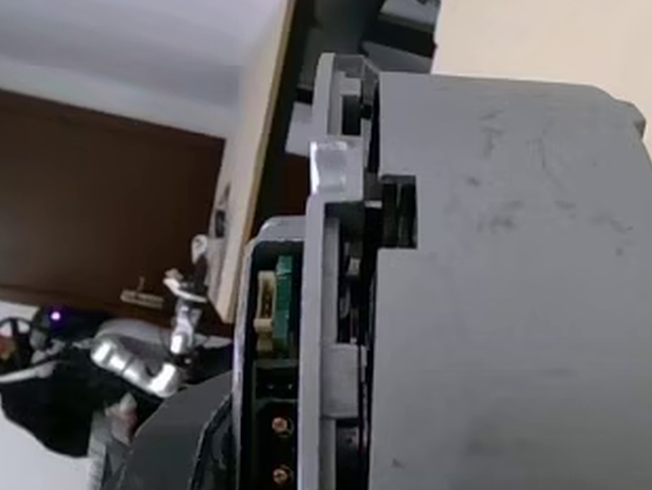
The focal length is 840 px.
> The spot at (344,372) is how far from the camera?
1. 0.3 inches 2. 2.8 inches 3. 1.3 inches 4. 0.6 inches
2. 2.8 inches
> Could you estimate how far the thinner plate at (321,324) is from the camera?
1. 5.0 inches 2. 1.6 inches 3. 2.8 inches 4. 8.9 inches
3. 2.8 inches
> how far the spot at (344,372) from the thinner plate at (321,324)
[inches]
0.2 inches
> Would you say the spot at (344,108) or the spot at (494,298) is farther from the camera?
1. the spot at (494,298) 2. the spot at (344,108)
2. the spot at (344,108)
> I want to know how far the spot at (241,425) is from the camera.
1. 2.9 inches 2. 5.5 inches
1. 2.9 inches
